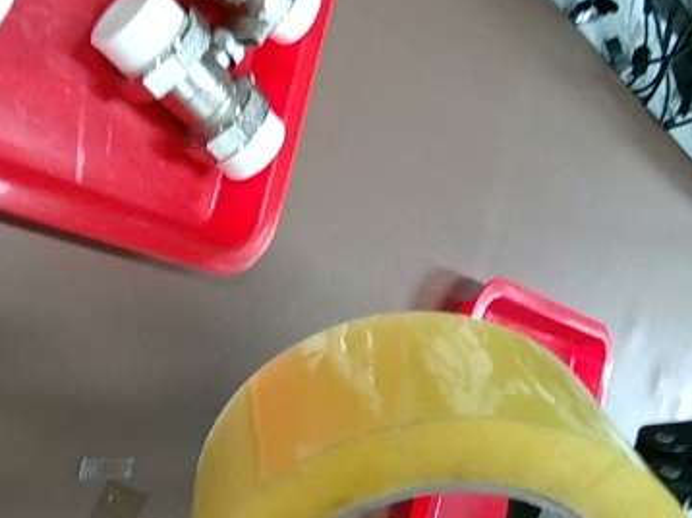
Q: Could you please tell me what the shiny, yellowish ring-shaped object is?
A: It is a roll of adhesive tape.
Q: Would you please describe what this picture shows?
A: A large roll of yellowish tape is in the foreground over a grey-brown surface, with red plastic trays, metal fittings with white ends, and some black cables at the upper right.
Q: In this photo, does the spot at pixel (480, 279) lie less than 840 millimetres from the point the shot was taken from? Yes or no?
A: yes
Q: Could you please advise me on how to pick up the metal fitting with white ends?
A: Grip it firmly around its metal middle section and lift it straight up, taking care not to knock the fitting beside it.
